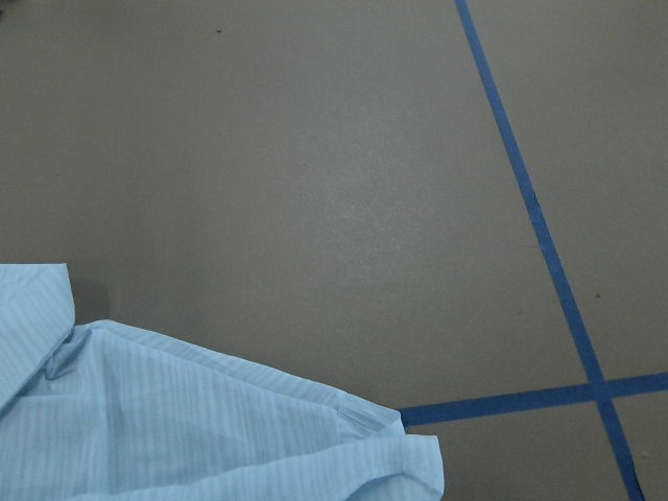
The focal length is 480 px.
* **the spot at (456,242) range from camera:** 321 mm
* **farthest of the spot at (290,313) and the spot at (277,94):** The spot at (277,94)
* **the spot at (277,94) distance from the spot at (456,242):** 178 mm
* **distant one of the spot at (603,268), the spot at (459,19):** The spot at (459,19)
* **camera range to the spot at (138,124):** 352 mm
* **distance from the spot at (603,268) to the spot at (138,124):** 338 mm
* **camera-to-spot at (510,111) distance:** 377 mm
